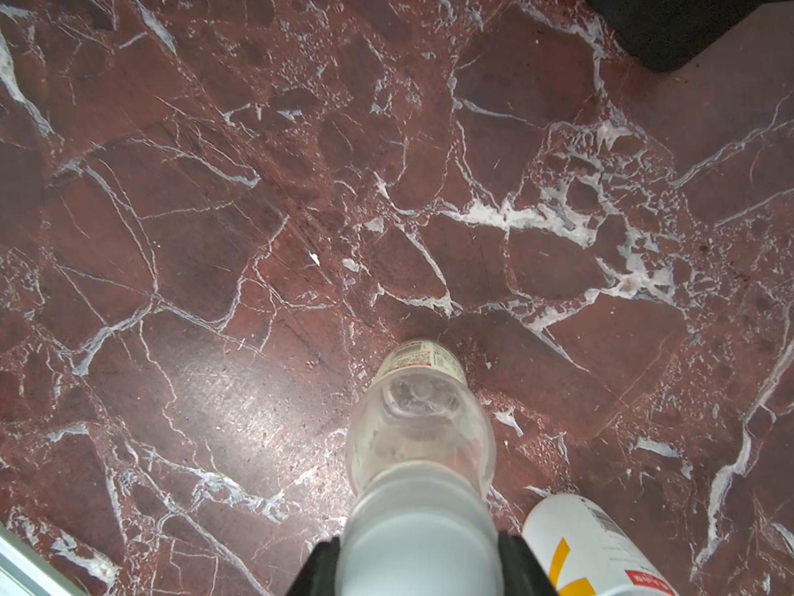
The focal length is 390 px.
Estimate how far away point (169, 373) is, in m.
0.284
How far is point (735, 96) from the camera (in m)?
0.272
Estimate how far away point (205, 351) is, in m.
0.283
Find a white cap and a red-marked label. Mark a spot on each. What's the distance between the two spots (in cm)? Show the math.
White cap: at (420, 571), depth ≈ 8.2 cm
Red-marked label: at (645, 580), depth ≈ 19.4 cm
Difference across the image ≈ 13.2 cm
Depth difference = 19.4 − 8.2 = 11.2 cm
Total distance = √(difference across the image² + depth difference²) = √(13.2² + 11.2²) = 17.3 cm
